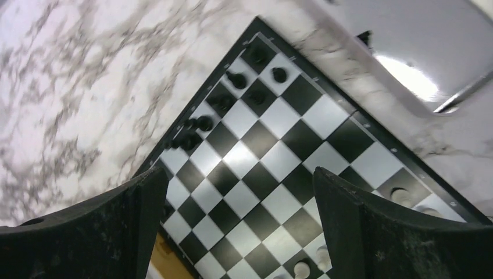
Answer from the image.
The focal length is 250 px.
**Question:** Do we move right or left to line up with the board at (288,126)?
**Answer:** right

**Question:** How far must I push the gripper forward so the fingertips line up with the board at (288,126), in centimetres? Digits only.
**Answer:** 9.6

